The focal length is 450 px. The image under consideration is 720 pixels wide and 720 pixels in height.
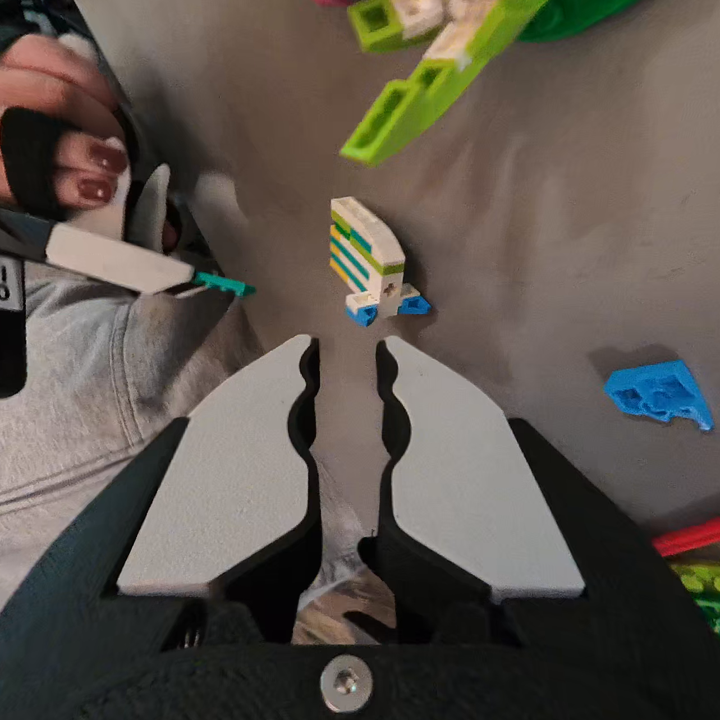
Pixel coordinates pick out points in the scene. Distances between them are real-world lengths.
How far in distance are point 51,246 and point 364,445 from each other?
16.3 centimetres

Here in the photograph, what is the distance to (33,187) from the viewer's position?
182 millimetres

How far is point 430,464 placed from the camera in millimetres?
83

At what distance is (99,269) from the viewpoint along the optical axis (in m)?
0.18

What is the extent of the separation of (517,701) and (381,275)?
0.374 feet

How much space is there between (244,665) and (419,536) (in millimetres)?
31

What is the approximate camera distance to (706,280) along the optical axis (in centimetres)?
9.2

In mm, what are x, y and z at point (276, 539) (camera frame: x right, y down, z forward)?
(-13, 28, 69)

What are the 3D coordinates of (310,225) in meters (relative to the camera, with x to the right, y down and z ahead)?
(-0.022, -0.057, 0.193)

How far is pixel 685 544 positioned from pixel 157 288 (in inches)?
7.53

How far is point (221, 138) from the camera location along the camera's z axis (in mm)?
224

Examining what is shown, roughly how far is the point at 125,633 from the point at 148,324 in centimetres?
30.1

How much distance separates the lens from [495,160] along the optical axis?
0.12m

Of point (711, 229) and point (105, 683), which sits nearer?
point (105, 683)

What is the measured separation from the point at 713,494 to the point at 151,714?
12.0 cm

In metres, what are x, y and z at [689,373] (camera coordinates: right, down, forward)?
(0.071, 0.003, 0.099)

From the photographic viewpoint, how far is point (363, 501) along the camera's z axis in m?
0.26

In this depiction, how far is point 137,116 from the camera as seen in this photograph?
0.31 m

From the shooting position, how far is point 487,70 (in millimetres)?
110
